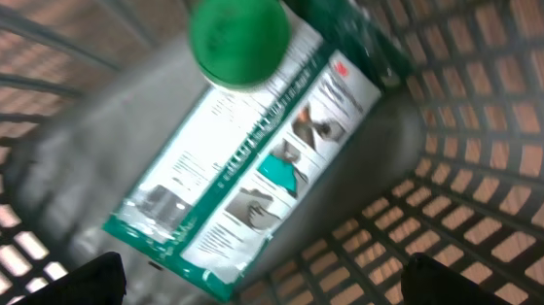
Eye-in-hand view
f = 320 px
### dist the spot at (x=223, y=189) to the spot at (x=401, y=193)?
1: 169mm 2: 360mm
1

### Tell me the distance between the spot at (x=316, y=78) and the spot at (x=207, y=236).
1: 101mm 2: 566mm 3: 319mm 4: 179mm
4

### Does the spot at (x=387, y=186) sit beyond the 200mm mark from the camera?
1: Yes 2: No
1

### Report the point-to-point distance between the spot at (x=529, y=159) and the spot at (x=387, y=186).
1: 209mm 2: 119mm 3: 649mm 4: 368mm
2

